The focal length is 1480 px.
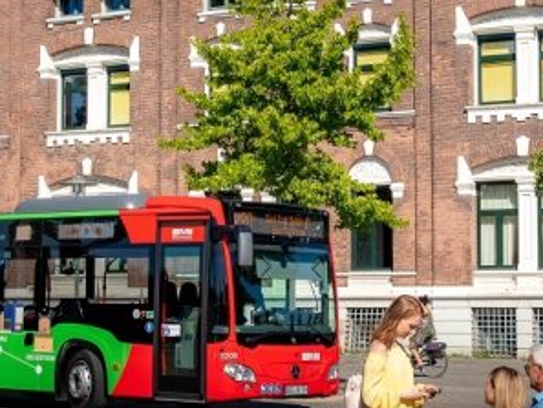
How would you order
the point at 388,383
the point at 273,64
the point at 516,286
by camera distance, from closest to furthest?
1. the point at 388,383
2. the point at 273,64
3. the point at 516,286

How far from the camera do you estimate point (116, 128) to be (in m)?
40.4

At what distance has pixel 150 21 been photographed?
4000 cm

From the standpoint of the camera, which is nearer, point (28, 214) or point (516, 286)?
point (28, 214)

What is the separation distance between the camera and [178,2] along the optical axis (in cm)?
3974

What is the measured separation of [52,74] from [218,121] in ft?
45.6

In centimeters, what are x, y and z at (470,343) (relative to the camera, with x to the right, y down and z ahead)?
(479, 334, 3576)

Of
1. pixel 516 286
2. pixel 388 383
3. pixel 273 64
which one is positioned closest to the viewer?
pixel 388 383

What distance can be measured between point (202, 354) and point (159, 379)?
835 mm

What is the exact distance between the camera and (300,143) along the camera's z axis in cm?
2819

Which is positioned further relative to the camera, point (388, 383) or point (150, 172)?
point (150, 172)

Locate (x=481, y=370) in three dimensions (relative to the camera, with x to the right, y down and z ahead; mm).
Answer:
(4502, 3561, 31885)

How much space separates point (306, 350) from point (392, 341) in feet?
40.2

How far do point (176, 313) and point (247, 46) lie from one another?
9.26m

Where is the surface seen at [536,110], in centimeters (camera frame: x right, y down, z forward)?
(629, -222, 3518)

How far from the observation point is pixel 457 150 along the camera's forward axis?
36.0 m

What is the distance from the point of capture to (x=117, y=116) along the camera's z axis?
134 ft

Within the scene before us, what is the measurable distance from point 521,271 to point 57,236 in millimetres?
16202

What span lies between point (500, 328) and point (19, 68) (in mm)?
15827

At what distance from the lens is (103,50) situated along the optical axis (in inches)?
1609

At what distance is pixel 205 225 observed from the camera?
20.3 metres

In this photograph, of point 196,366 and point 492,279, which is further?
point 492,279

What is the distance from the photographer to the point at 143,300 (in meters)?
20.8
